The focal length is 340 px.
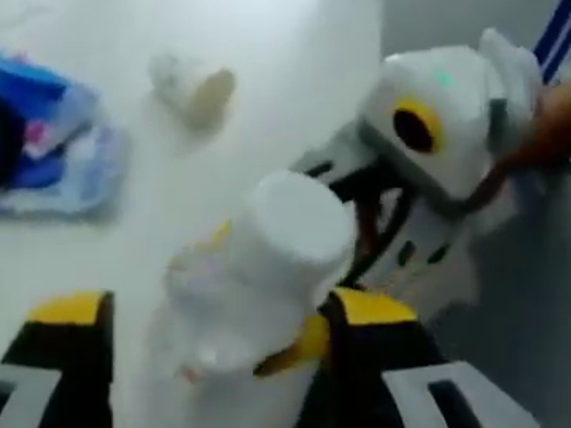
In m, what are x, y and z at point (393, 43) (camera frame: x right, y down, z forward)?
(0.814, -1.133, 2.079)

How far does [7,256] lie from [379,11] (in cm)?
149.3

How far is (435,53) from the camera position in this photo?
0.440ft

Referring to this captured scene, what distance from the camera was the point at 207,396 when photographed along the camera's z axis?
0.206 m

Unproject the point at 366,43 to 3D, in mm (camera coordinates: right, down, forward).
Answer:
(235, -436, 803)

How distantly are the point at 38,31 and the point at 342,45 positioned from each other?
2.092 ft

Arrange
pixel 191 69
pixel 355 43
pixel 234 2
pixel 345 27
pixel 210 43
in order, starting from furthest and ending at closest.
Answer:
1. pixel 345 27
2. pixel 355 43
3. pixel 234 2
4. pixel 210 43
5. pixel 191 69

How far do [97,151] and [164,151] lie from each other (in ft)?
0.231

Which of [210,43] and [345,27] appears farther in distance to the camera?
[345,27]

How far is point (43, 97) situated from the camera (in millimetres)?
229

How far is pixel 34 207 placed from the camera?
0.211m

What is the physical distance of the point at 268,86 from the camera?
46.4cm

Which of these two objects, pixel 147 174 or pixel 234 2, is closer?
pixel 147 174

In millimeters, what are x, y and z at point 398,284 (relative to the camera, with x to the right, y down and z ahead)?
(60, 38, 170)

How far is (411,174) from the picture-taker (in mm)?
166

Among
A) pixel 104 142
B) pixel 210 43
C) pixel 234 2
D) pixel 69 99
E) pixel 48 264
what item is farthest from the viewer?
pixel 234 2

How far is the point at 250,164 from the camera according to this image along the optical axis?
354 millimetres

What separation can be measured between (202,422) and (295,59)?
55.7 centimetres

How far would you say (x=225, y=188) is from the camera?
0.321 metres

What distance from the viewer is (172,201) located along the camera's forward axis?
28.6 centimetres

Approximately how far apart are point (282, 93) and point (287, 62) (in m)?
0.107

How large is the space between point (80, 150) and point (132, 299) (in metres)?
0.144

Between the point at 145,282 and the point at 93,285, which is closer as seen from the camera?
the point at 93,285
